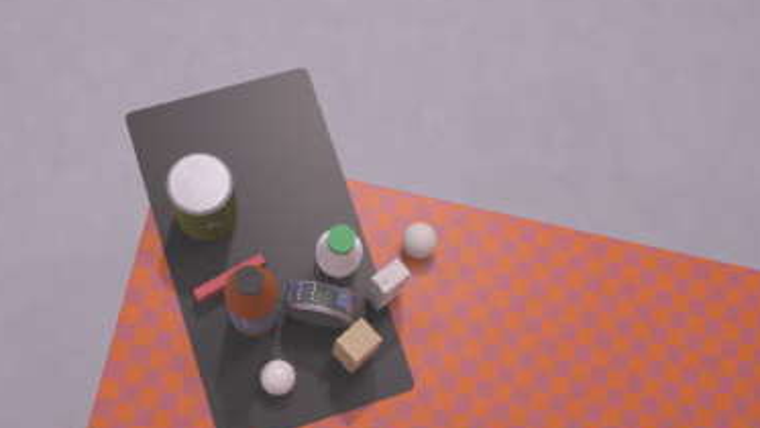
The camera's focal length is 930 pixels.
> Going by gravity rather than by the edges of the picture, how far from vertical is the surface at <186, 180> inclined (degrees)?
90
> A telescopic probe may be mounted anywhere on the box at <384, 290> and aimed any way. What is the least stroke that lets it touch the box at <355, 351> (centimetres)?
3.6
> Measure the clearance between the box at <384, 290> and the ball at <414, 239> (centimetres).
3.3
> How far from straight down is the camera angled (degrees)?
19
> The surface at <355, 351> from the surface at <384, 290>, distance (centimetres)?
7.6
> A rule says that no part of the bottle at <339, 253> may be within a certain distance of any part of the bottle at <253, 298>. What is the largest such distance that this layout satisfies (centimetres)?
5.2
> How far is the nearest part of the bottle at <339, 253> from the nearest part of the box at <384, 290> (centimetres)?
1.9
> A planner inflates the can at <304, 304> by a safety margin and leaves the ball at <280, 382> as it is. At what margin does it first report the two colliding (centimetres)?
5.4
